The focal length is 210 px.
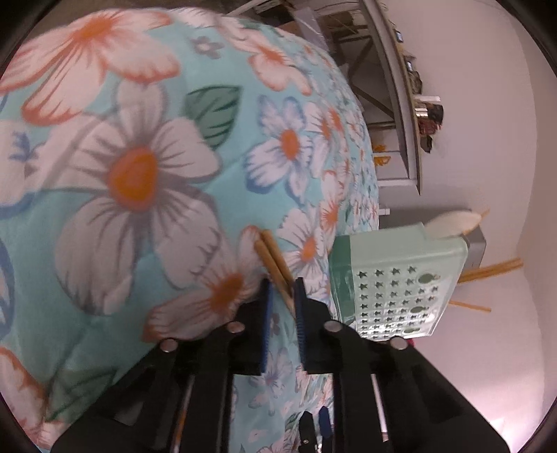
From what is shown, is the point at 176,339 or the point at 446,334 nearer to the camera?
the point at 176,339

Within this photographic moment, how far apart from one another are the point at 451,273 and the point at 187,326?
22.2 centimetres

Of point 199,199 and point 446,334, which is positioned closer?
point 199,199

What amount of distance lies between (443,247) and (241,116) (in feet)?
0.63

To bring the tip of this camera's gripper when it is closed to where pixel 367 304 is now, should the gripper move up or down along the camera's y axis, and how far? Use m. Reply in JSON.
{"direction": "down", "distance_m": 0.041}

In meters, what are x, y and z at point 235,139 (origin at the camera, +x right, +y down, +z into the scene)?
(-0.017, -0.039, 0.080)

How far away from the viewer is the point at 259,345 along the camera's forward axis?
2.75 inches

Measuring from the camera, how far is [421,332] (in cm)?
23.1

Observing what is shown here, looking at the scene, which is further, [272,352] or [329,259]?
[329,259]

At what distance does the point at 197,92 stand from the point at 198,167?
0.096ft

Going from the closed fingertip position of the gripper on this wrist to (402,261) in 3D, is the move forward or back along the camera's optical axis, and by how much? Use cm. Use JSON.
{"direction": "forward", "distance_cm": 3.7}

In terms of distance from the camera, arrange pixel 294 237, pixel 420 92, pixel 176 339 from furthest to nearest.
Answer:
pixel 420 92, pixel 294 237, pixel 176 339

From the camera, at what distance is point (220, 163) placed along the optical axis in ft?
0.25

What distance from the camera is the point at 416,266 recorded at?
0.540 feet

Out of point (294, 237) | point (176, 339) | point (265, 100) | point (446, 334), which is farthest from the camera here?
point (446, 334)

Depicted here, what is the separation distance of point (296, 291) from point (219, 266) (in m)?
0.04

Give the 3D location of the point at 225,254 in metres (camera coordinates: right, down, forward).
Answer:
(-0.020, 0.008, 0.080)

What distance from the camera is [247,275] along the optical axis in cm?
9.2

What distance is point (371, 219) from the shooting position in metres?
0.42

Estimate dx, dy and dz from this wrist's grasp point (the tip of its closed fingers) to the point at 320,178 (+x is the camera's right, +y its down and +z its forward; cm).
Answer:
(3.1, -7.6, 2.2)

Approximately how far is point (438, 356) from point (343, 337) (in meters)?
2.29

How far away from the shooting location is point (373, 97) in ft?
4.84

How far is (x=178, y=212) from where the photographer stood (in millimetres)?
60

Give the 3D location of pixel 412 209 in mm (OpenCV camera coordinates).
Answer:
(1537, -290, 2109)

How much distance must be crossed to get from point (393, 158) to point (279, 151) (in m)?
2.19

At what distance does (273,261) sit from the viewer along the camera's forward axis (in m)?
0.11

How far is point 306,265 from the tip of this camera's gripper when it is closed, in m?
0.03
